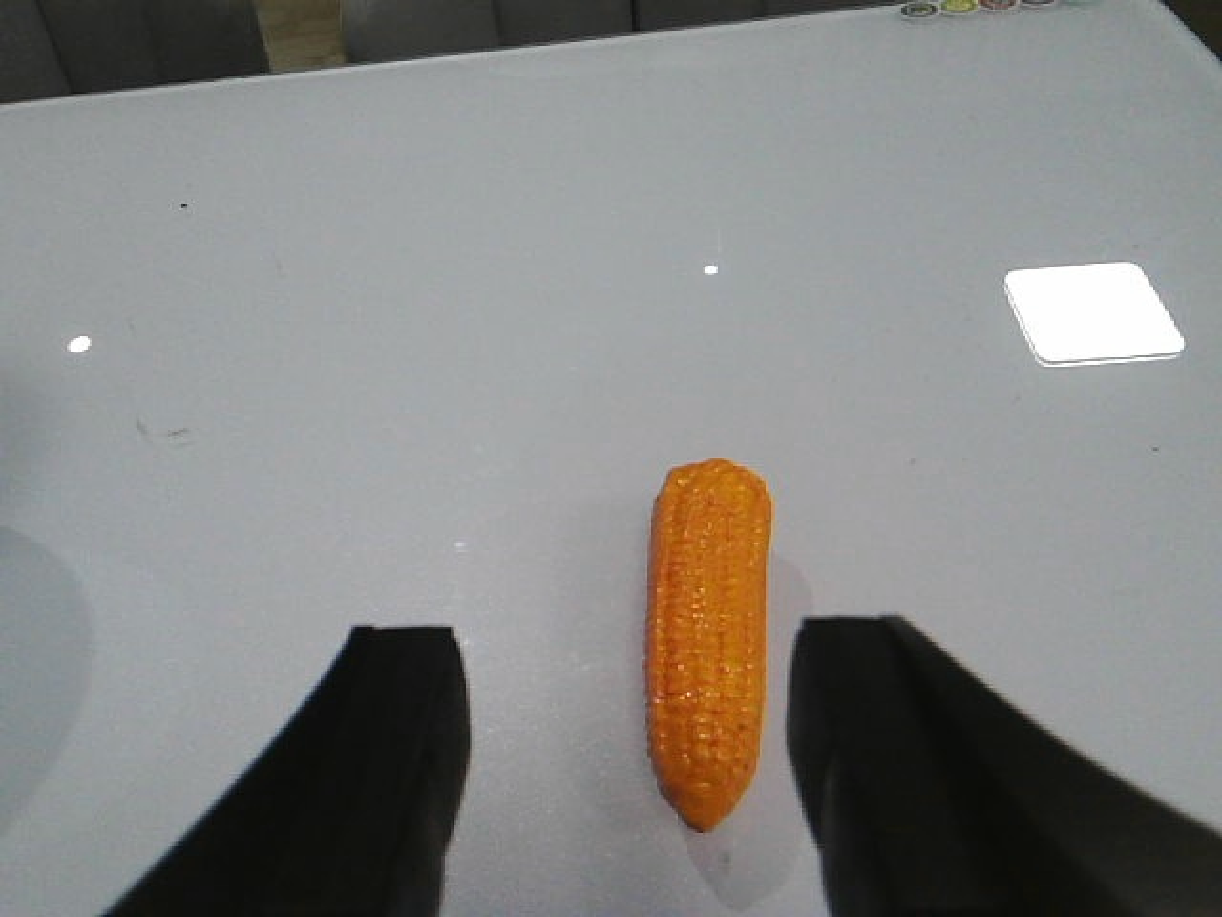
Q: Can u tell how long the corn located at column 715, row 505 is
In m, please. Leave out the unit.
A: 0.134
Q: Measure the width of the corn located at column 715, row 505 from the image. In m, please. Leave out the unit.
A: 0.040
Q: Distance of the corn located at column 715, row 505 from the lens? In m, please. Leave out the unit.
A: 0.352
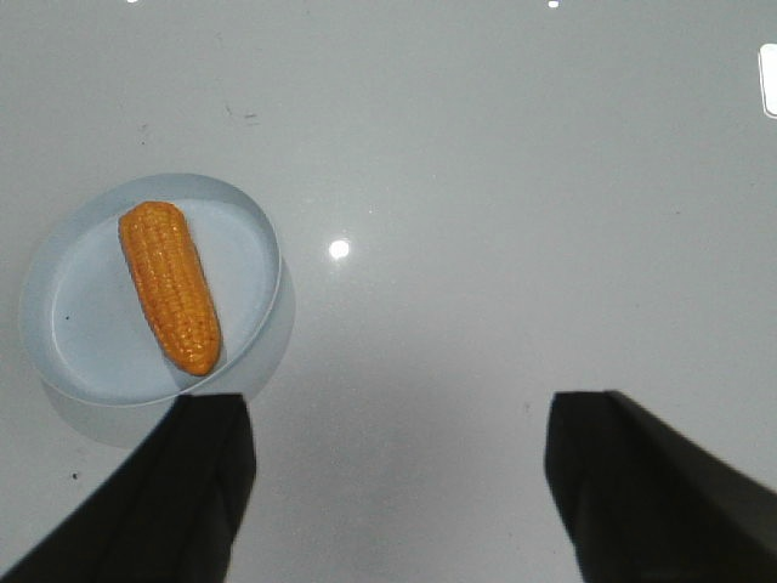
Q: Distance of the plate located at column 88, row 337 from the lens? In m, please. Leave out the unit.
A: 0.423
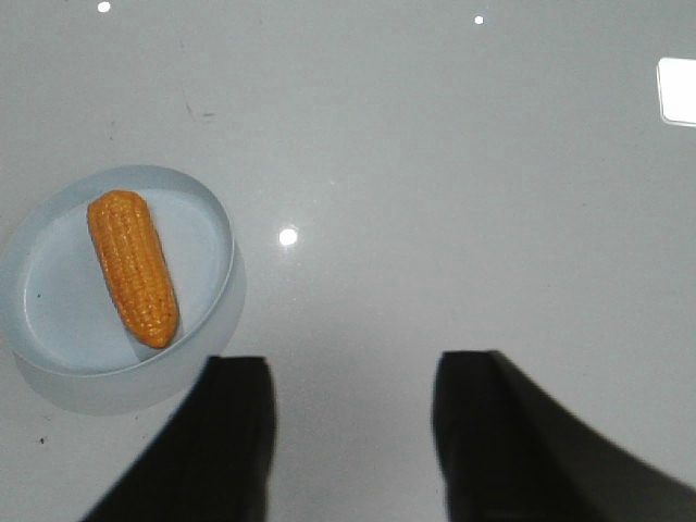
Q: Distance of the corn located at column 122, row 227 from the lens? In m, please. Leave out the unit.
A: 0.406
